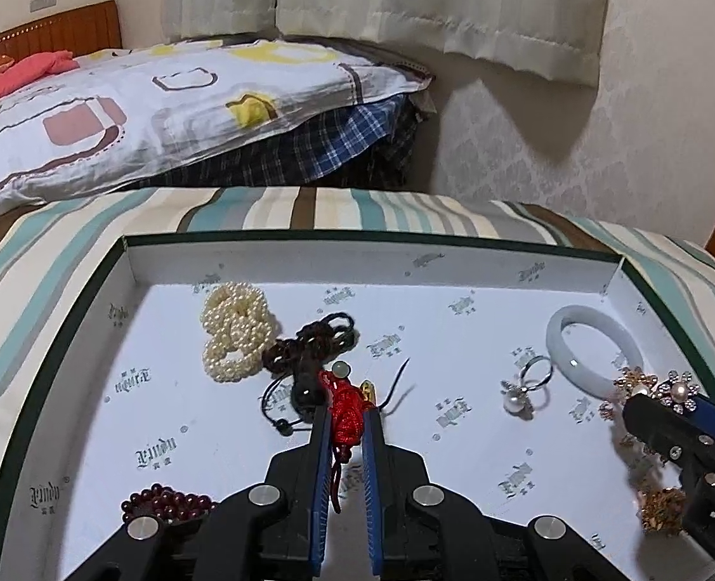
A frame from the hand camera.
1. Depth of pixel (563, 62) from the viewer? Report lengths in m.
0.544 m.
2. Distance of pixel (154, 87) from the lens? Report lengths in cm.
54.7 cm.
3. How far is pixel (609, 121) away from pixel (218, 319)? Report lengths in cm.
79.2 cm.
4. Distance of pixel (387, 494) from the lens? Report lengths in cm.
7.3 cm.
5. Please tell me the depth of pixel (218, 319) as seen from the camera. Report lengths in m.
0.175 m.
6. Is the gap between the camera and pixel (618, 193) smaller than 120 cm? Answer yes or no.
Yes.
